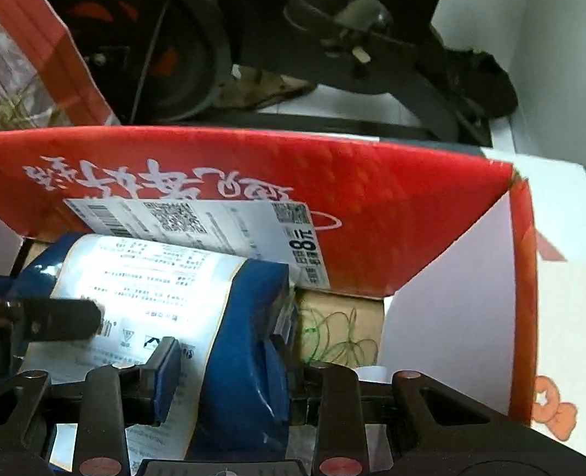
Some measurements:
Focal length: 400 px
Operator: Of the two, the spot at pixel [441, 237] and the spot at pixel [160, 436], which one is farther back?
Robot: The spot at pixel [441, 237].
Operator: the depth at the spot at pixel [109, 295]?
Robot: 175 millimeters.
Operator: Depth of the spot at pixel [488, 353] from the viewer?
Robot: 108 millimeters.
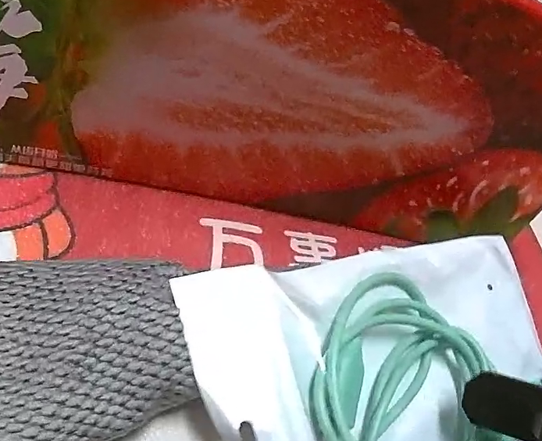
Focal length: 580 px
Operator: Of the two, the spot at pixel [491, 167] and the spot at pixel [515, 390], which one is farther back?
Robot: The spot at pixel [491, 167].
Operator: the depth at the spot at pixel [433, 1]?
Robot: 176 millimeters.
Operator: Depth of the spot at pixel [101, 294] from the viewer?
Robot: 167 millimeters.
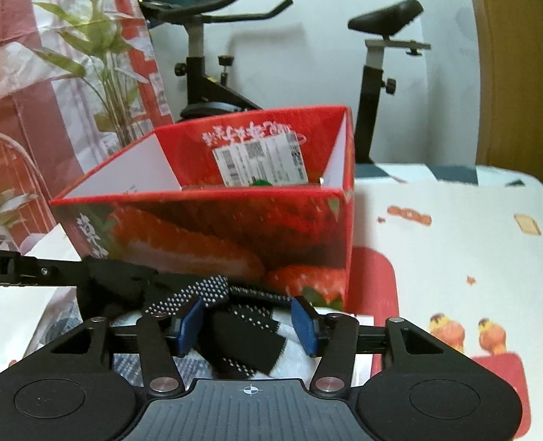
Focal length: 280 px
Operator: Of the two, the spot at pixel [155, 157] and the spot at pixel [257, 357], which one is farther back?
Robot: The spot at pixel [155, 157].
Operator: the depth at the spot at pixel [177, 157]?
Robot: 428 millimeters.
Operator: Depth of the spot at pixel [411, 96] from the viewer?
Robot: 957 millimeters.
